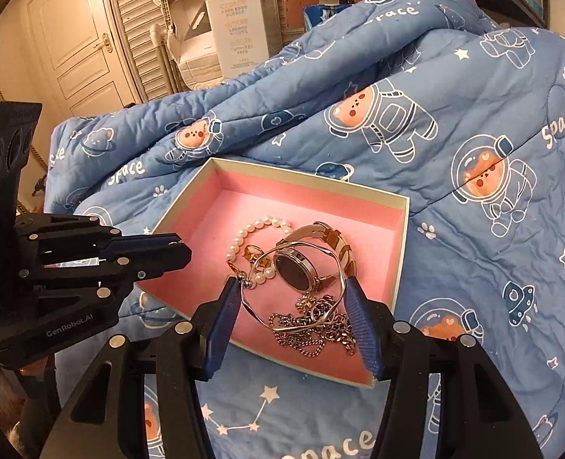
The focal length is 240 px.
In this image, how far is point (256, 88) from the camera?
0.791 feet

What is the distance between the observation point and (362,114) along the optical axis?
0.197 meters

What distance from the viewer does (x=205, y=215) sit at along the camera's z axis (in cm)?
25.2

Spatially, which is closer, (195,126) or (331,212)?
(331,212)

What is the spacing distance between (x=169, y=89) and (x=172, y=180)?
1060mm

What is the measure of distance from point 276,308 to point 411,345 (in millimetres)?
135

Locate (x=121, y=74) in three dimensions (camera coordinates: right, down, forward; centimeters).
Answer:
(-134.1, -123.9, 129.6)

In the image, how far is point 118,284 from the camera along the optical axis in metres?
0.097

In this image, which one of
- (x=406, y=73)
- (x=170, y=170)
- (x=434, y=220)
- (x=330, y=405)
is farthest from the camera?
(x=170, y=170)

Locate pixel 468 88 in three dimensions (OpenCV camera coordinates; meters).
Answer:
(0.160, -0.120, 0.129)

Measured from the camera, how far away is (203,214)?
0.250 meters

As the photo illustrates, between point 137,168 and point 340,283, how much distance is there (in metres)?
0.287

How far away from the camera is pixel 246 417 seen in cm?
13.3

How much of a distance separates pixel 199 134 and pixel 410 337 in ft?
0.957

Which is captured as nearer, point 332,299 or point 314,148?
point 332,299

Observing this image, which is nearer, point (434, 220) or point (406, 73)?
point (406, 73)

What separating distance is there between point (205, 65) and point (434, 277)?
1.172 m

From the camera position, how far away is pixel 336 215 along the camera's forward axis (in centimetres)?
23.2

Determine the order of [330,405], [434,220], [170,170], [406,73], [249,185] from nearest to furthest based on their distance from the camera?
[330,405]
[406,73]
[434,220]
[249,185]
[170,170]

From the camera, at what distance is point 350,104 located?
0.205m

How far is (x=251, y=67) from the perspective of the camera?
1.424 ft

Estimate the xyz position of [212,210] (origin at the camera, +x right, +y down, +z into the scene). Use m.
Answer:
(-0.078, -0.021, 0.257)

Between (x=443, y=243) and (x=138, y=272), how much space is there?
0.252m
